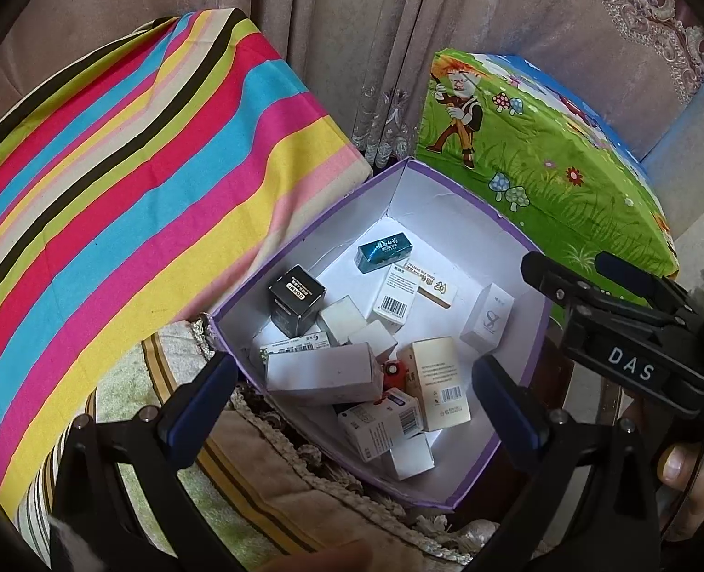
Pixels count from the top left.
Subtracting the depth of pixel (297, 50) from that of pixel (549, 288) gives -37 centimeters.
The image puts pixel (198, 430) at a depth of 7 centimeters.
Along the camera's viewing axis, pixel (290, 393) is 22 centimeters out.
